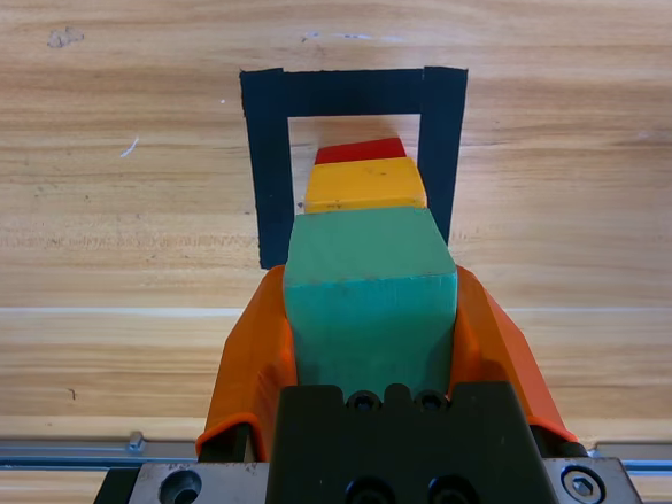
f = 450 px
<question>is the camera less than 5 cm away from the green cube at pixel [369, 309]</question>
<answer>no</answer>
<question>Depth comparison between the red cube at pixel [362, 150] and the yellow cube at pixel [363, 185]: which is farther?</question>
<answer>the red cube</answer>
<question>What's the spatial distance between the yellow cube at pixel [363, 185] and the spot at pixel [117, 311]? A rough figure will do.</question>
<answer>~19 cm</answer>
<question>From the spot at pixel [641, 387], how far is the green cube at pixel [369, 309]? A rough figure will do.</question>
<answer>~27 cm</answer>
